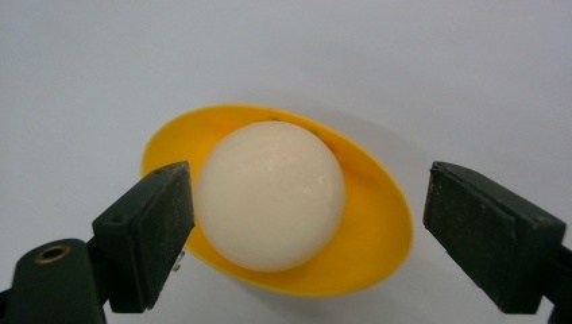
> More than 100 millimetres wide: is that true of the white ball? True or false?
False.
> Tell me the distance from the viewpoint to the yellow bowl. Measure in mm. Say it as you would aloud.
One hundred thirty millimetres.
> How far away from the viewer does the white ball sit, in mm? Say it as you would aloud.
One hundred twenty-one millimetres.
